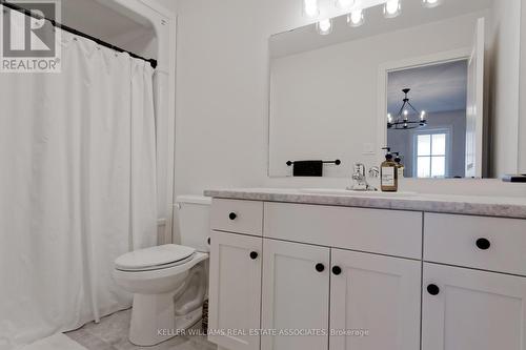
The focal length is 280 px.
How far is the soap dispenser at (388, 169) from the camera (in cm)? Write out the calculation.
Edges: (389, 151), (388, 192)
Physical size: about 19.2 cm
Size in the image = sqrt((389 - 388)^2 + (192 - 151)^2) = 41 px
Distance = focal length * physical size / size in the image = 280 * 19.2 / 41 = 131.1 cm
